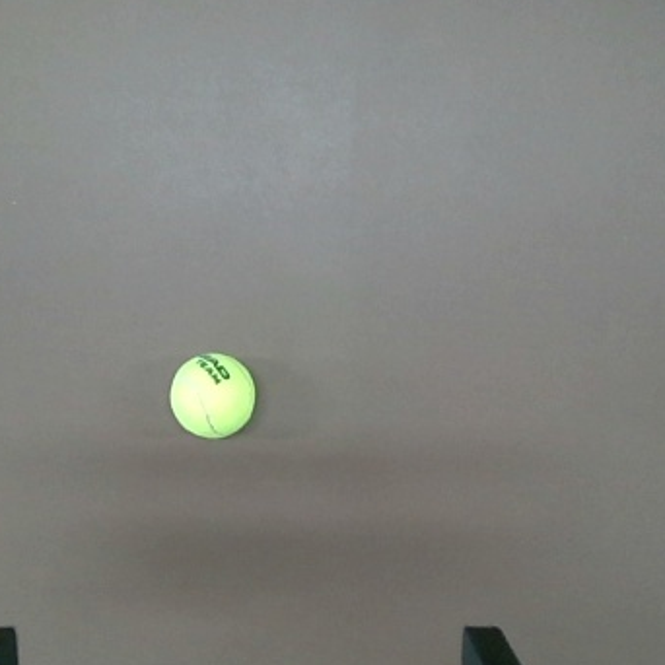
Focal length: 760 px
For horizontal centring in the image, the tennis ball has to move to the right.
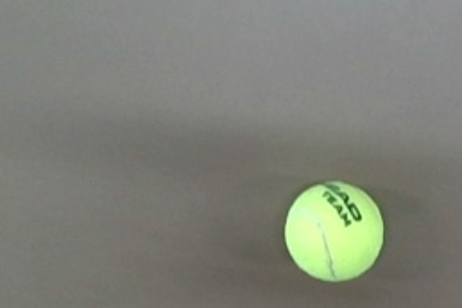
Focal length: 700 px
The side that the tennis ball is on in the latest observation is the right.
